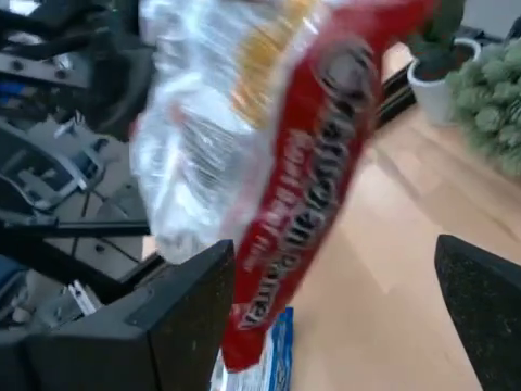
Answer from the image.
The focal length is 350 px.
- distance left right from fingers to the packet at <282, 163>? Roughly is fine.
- left: 2 cm
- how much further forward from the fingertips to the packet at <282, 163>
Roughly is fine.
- roughly 4 cm
